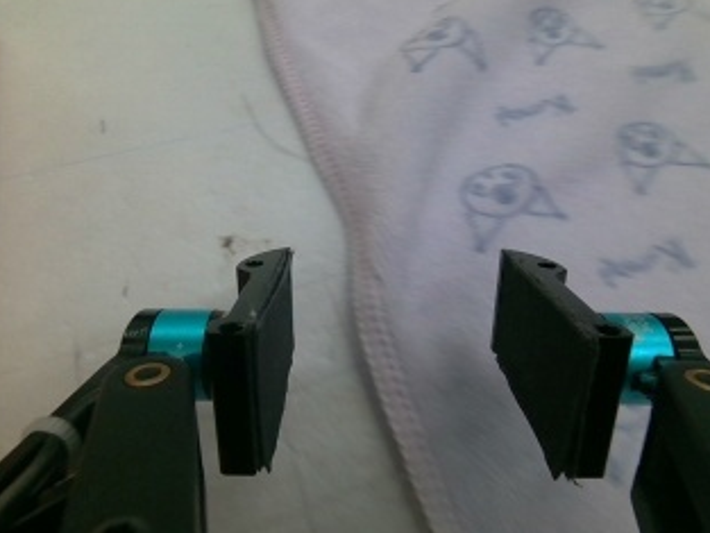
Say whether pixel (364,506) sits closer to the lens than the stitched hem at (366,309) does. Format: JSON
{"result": true}
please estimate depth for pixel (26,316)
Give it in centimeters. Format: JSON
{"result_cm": 11.3}
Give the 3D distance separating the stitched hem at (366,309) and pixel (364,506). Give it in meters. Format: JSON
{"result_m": 0.044}
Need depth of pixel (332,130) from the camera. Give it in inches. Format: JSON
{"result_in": 5.9}
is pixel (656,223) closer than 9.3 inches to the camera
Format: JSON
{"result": true}
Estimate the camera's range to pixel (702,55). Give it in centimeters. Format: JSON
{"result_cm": 18.6}
